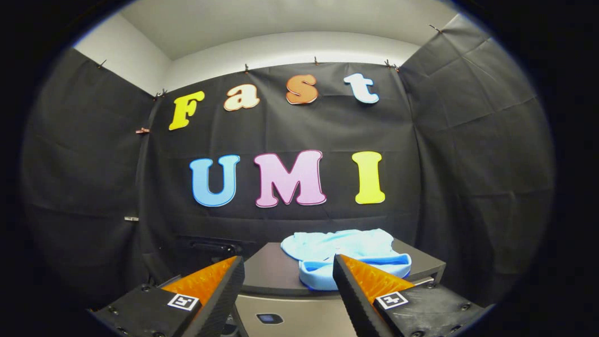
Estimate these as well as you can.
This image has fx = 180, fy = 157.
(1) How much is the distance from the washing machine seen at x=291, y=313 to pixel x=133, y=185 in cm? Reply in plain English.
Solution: Around 132.3 centimetres, point to point.
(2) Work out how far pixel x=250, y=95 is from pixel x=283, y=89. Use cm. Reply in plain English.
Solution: Around 21.6 centimetres.
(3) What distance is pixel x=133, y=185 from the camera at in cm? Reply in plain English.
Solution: Looks like 87.8 centimetres.
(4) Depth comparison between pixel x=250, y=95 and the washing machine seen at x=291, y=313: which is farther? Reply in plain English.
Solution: The more distant is pixel x=250, y=95.
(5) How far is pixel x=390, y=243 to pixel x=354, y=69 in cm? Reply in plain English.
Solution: I'd say 125.0 centimetres.
